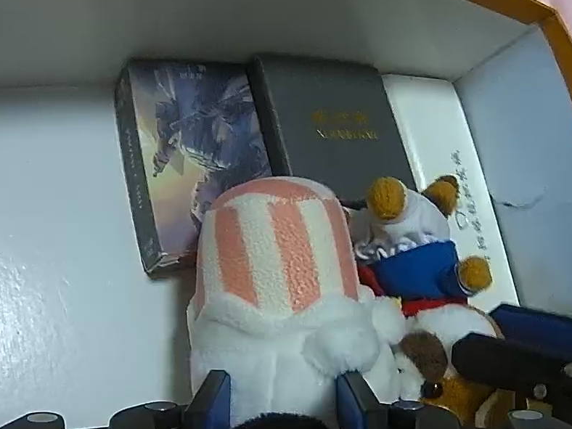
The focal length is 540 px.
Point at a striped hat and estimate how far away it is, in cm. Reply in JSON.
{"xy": [273, 239], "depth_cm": 16.0}
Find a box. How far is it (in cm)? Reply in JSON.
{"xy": [188, 125], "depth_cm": 21.8}
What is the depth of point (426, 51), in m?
0.27
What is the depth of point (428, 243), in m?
0.22
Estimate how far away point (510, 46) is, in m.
0.27
